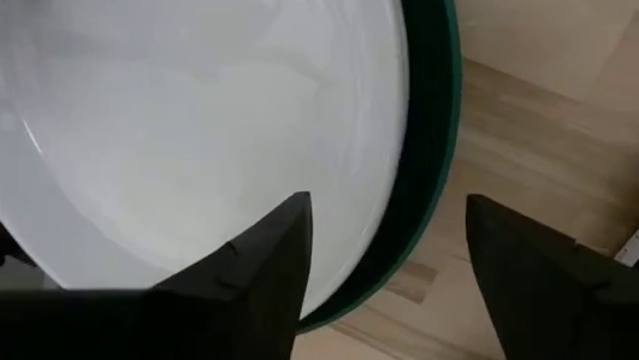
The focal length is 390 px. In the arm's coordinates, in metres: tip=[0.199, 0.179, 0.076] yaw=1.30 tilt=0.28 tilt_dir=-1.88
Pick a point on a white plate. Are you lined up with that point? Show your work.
White plate: pixel (182, 83)
Where the gripper would land: (426, 128)
Offset right in the image ≈ -0.126 m
Offset up in the image ≈ 0.016 m
Image right, in the arm's axes = (cos(yaw), sin(yaw)) = (cos(1.30), sin(1.30)) = (0.267, 0.964)
Image up, in the arm's axes = (-sin(yaw), cos(yaw)) = (-0.964, 0.267)
Move = offset right * image right + offset up * image up = -0.126 * (0.267, 0.964) + 0.016 * (-0.964, 0.267) = (-0.049, -0.117) m
Goal = tip + move = (0.199, 0.179) + (-0.049, -0.117) = (0.150, 0.062) m
Distance to move = sqrt((-0.049)^2 + (-0.117)^2) = 0.127 m
Lined up (within 0.02 m)? 0.127 >= 0.02, so no
